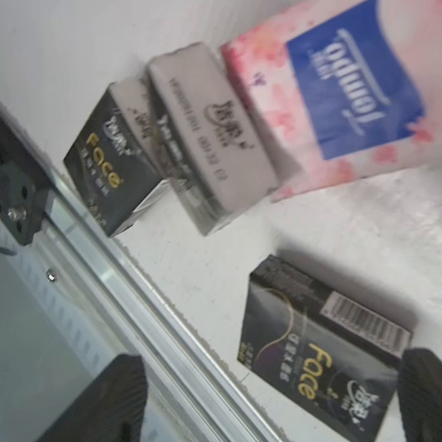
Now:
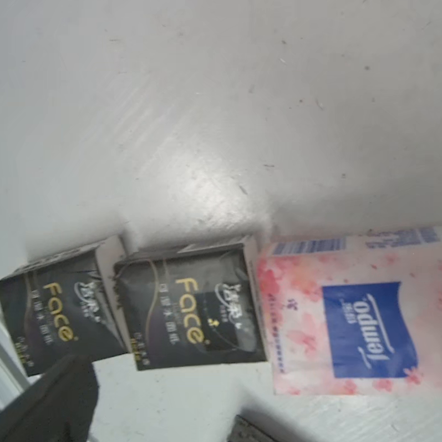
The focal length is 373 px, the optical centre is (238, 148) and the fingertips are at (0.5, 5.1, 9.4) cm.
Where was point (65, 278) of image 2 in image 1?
[97, 123]
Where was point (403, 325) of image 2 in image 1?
[393, 58]
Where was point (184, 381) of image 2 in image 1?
[223, 231]
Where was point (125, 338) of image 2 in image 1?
[155, 162]
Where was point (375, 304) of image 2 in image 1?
[351, 40]
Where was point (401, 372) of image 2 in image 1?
[404, 130]
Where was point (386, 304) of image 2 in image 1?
[365, 34]
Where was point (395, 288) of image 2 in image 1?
[373, 6]
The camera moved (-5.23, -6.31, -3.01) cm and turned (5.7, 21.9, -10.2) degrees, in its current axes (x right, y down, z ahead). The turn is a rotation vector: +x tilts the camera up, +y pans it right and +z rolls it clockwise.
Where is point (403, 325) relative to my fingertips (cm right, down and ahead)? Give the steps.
Same point in image 1: (393, 58)
Lens distortion: small, but non-square pixels can throw off triangulation
Depth ≈ 12.7 cm
Right of the camera ≈ 5.6 cm
Down from the camera ≈ 5.6 cm
Offset = (right, down, depth) - fingertips = (5.6, 5.6, 12.7) - (0.5, 5.1, 9.4) = (5.1, 0.5, 3.3) cm
Is that point where the fingertips would close? no
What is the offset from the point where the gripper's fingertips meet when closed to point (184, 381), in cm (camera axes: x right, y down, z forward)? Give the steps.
Same point in image 1: (223, 231)
Lens distortion: small
Without the rotation = (223, 231) rotated by (-5.7, -21.9, 10.2) degrees = (47, 264)
Parallax in x = 47 - 184 = -137 px
Pixels from centre = 47 - 238 = -191 px
Depth = (focal length × move right - pixels from centre × move ahead) / parallax = (373 × (-5.23) - (-191) × (-3.01)) / (-137) = (-1950.79 - 574.91) / (-137) = -2525.7 / (-137) = 18.4 cm
Right of the camera ≈ -2.7 cm
Down from the camera ≈ 10.8 cm
Offset = (right, down, depth) - fingertips = (-2.7, 10.8, 18.4) - (0.5, 5.1, 9.4) = (-3.2, 5.7, 9.0) cm
Is that point where the fingertips would close? no
